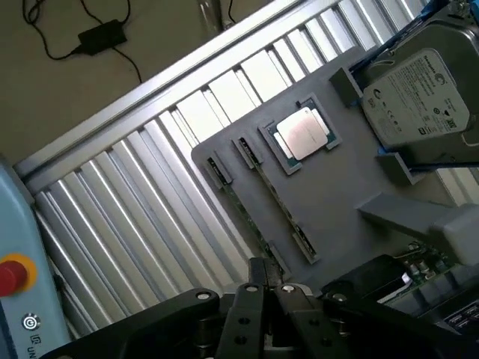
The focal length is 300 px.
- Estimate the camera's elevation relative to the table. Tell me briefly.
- The camera is at 0.312 m.
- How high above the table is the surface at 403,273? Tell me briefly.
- It's 0.081 m up.
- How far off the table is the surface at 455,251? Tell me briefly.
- Its height is 0.144 m.
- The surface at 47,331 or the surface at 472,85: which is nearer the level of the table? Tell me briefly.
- It's the surface at 47,331.
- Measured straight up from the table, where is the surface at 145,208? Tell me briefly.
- Its height is 0.000 m.
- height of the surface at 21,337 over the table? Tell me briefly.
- It's 0.042 m up.
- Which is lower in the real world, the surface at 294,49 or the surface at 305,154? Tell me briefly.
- The surface at 294,49 is lower.
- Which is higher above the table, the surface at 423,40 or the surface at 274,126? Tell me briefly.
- It's the surface at 423,40.
